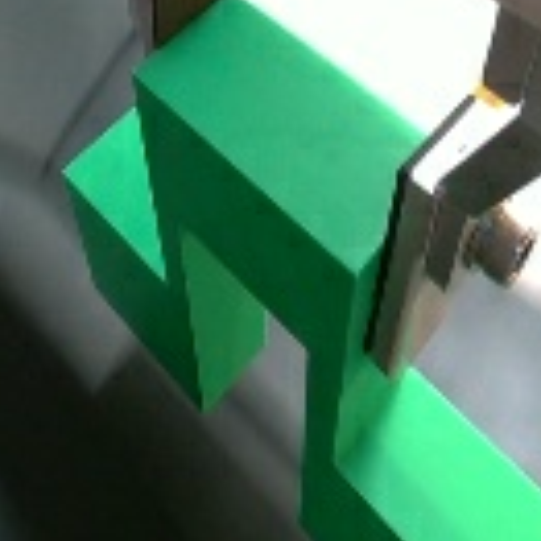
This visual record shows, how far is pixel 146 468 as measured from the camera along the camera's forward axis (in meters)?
0.16

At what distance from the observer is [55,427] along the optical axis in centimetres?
17.4

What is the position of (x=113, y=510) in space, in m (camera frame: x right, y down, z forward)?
(-0.040, 0.046, 0.160)

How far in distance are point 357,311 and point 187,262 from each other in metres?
0.05

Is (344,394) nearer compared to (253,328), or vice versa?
(344,394)

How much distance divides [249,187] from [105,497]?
0.250 feet

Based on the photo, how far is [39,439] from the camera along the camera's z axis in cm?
17.7

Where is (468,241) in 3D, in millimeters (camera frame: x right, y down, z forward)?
(32, -3, 107)

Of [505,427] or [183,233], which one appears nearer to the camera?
[183,233]

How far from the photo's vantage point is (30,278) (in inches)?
7.46

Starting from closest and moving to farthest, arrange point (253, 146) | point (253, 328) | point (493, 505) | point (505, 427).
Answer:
point (253, 146)
point (493, 505)
point (253, 328)
point (505, 427)

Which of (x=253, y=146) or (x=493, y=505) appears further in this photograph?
(x=493, y=505)

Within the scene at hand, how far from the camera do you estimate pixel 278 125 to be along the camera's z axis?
0.13 meters

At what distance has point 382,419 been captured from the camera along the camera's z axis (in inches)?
6.38

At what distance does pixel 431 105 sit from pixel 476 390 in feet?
0.85

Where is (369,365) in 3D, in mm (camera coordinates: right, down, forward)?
(22, 16, 143)

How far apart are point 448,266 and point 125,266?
0.11 metres

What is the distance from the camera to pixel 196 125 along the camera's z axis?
0.13 m

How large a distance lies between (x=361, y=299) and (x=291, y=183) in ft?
0.07

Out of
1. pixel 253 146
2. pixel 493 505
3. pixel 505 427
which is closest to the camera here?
pixel 253 146

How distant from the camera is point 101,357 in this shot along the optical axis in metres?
0.18

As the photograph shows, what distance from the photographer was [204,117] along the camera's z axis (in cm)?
13.5

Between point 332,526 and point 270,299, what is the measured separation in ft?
0.19
